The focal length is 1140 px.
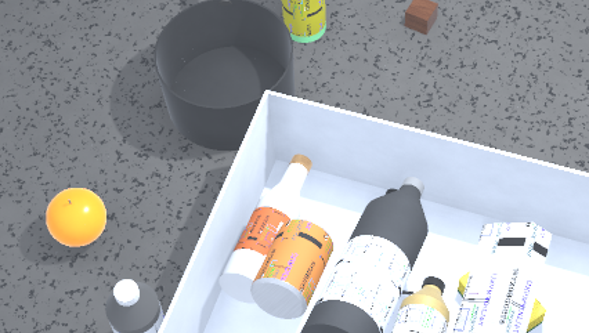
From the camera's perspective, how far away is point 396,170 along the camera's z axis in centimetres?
158.2

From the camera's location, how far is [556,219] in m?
1.545

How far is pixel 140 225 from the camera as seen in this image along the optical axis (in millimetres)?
1628

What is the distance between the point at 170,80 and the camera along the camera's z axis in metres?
1.739

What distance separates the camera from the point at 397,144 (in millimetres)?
1524

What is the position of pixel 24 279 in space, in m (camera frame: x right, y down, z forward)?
(-0.371, 0.155, 1.593)

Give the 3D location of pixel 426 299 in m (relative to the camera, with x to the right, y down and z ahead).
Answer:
(0.168, 0.168, 1.454)

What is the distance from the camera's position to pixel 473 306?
56.73 inches

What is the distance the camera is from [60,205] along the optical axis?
1566mm

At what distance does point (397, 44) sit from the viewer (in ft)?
5.817

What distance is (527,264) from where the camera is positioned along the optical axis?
4.636 feet

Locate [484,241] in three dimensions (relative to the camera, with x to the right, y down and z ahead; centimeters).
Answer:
(24.6, 9.7, 147.8)
